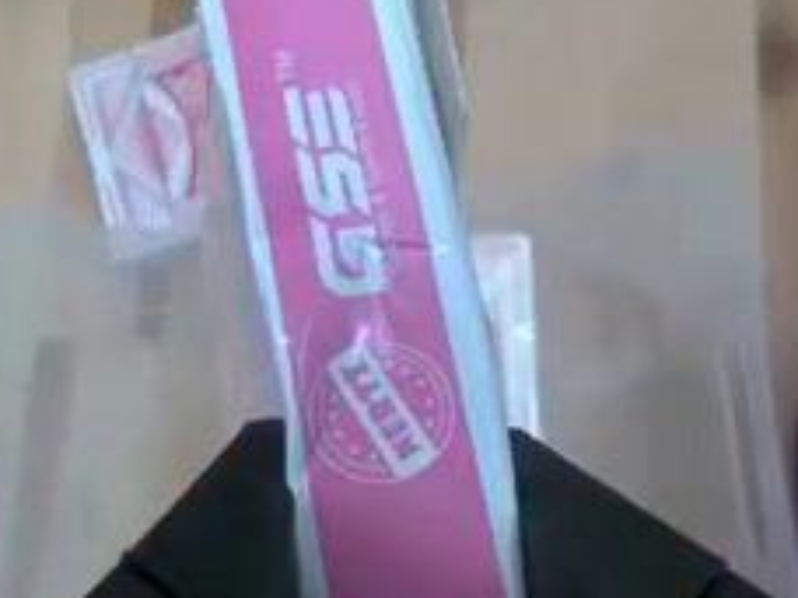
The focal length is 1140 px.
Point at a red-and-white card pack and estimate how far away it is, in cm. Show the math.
Pixel: (355, 274)
Edge pixels: (263, 313), (477, 280)
Size in pixels = sqrt((477 - 263)^2 + (313 - 280)^2) = 217 px
Physical size: about 1.7 cm
Depth = focal length * physical size / size in pixels = 1140 * 1.7 / 217 = 8.9 cm
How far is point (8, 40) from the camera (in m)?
0.394
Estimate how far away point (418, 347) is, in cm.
9.0
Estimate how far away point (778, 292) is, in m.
0.321
